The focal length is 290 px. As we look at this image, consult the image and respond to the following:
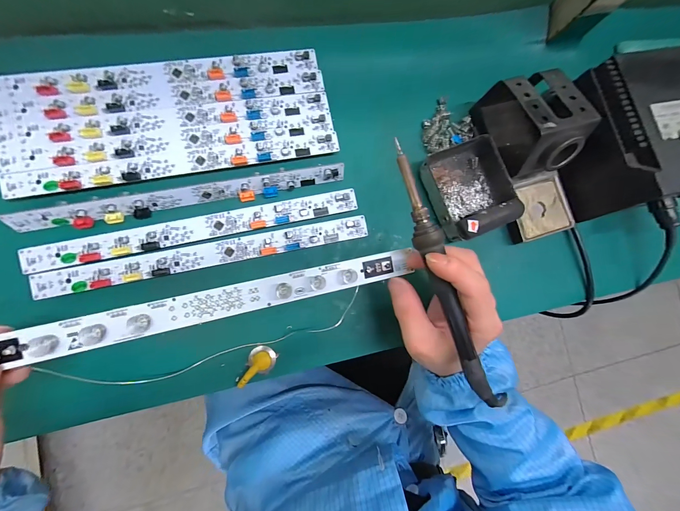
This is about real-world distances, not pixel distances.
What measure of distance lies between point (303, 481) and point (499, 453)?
0.766ft

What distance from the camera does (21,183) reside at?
24.4cm

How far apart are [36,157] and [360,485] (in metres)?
0.421

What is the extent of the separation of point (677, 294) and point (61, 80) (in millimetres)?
1901

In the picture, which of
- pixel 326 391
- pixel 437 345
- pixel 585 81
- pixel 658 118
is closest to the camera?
pixel 437 345

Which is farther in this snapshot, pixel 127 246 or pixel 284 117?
pixel 284 117

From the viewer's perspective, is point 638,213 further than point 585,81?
Yes

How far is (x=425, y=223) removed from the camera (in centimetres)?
21.3

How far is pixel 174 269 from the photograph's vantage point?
259 millimetres

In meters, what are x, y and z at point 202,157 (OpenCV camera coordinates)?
(-0.129, -0.092, 0.270)

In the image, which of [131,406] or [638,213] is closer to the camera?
[131,406]

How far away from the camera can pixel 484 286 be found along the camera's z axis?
0.650ft

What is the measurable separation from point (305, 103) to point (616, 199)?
1.054 ft

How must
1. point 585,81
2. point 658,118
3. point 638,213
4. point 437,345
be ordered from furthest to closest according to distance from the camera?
point 638,213 → point 585,81 → point 658,118 → point 437,345

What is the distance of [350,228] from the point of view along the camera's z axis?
0.286 meters

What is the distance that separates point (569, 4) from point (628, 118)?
0.159m

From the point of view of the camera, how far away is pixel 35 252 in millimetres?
243

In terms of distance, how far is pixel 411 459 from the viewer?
396 millimetres

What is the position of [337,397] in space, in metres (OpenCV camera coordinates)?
(-0.003, 0.208, 0.424)

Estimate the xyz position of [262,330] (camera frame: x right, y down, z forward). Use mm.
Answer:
(-75, 72, 279)

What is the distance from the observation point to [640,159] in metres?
0.263

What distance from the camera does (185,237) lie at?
26.3 cm

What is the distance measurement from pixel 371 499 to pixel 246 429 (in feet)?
0.695
